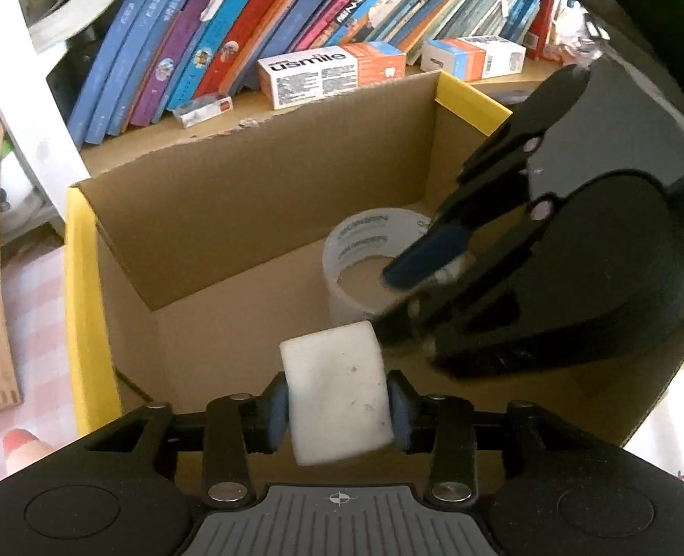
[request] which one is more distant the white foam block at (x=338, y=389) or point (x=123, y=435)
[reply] the white foam block at (x=338, y=389)
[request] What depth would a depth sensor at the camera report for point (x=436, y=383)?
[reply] about 214 millimeters
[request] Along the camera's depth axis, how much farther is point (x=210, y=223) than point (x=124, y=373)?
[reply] about 84 millimeters
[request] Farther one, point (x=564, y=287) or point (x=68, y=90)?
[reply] point (x=68, y=90)
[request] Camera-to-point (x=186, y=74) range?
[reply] about 319 millimeters
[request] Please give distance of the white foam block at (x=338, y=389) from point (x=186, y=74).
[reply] about 341 millimeters
